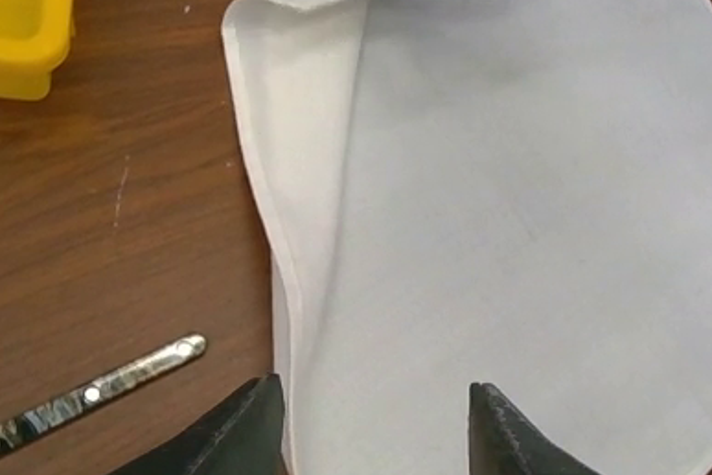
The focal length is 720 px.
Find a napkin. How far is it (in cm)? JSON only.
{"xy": [554, 194], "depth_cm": 46.2}
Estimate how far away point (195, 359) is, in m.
0.358
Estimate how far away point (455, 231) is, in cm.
42.9
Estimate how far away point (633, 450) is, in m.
0.430
